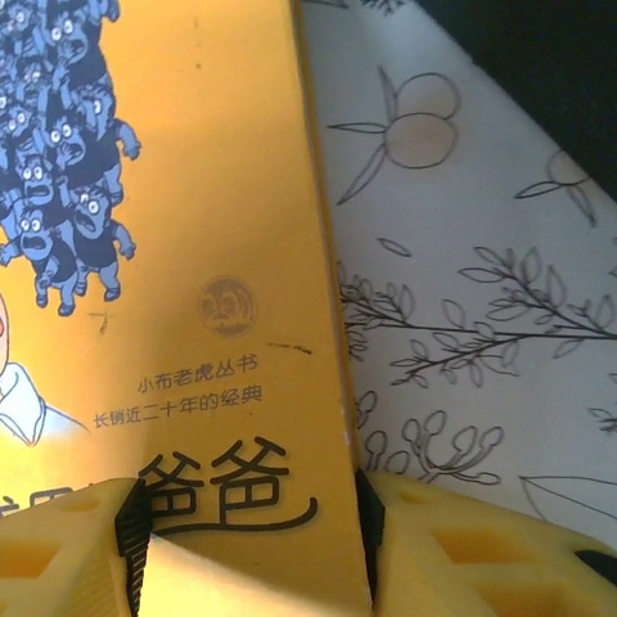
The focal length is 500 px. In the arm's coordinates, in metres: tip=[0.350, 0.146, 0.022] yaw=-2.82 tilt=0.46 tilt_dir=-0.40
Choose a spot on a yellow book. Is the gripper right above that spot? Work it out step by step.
Yellow book: at (147, 321)
Spot straight below the gripper: (246, 499)
Gap right in the image: about -0.017 m
Gap up in the image: about 0.033 m
Image right, in the arm's axes = (cos(yaw), sin(yaw)) = (cos(-2.82), sin(-2.82)) = (-0.949, -0.316)
Image up, in the arm's axes = (-sin(yaw), cos(yaw)) = (0.316, -0.949)
Move = gap right * image right + gap up * image up = -0.017 * (-0.949, -0.316) + 0.033 * (0.316, -0.949) = (0.027, -0.026) m
Goal = tip + move = (0.350, 0.146) + (0.027, -0.026) = (0.377, 0.120) m
Distance to move = sqrt(0.027^2 + (-0.026)^2) = 0.037 m
Lined up (within 0.02 m)? 0.037 >= 0.02, so no
